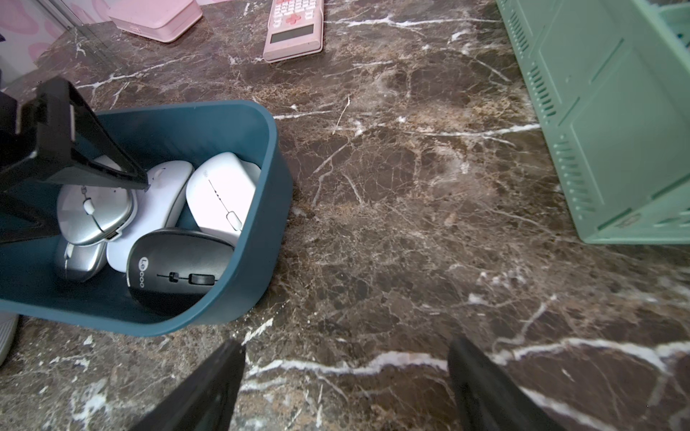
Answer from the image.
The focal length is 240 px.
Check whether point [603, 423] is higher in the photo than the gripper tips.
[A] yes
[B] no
[B]
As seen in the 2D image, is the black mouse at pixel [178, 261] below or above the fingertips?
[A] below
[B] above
[B]
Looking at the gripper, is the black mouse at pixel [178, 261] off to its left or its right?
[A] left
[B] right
[A]
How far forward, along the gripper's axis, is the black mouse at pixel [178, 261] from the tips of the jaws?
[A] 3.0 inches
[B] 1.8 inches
[A]
